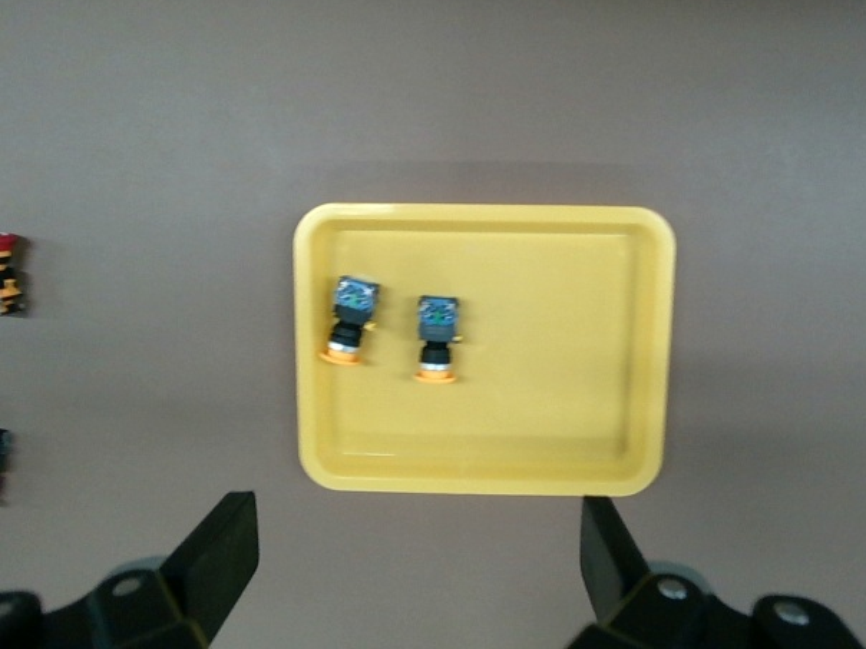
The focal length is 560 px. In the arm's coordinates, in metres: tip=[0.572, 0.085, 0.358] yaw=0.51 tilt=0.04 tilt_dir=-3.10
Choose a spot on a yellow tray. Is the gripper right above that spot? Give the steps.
Yellow tray: at (552, 409)
Spot straight below the gripper: (461, 336)
Offset right in the picture ≈ 0.085 m
Offset up in the picture ≈ -0.073 m
Picture right, in the arm's axes = (cos(yaw), sin(yaw)) = (cos(0.51), sin(0.51)) = (0.873, 0.488)
Picture up, in the arm's axes = (-sin(yaw), cos(yaw)) = (-0.488, 0.873)
Move = offset right × picture right + offset up × picture up = 0.085 × (0.873, 0.488) + (-0.073) × (-0.488, 0.873) = (0.110, -0.022) m
Goal = tip + move = (0.572, 0.085) + (0.110, -0.022) = (0.682, 0.063) m
Distance to move = √(0.110² + (-0.022)²) = 0.112 m
Lined up (within 0.02 m)? 0.112 ≥ 0.02, so no
